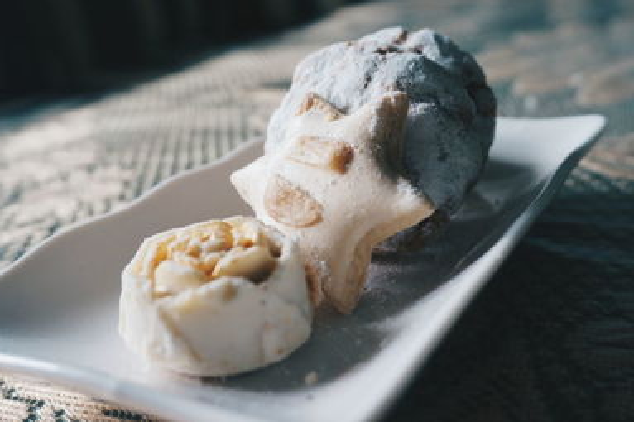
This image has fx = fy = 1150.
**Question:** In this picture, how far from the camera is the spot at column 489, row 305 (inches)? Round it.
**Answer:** 9 inches

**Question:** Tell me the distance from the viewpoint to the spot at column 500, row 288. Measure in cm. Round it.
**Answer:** 23 centimeters

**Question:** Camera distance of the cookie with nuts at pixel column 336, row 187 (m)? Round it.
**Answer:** 0.23 meters

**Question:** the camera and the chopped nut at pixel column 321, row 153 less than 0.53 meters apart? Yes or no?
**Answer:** yes

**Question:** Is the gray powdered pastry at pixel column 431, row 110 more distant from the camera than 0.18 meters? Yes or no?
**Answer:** yes

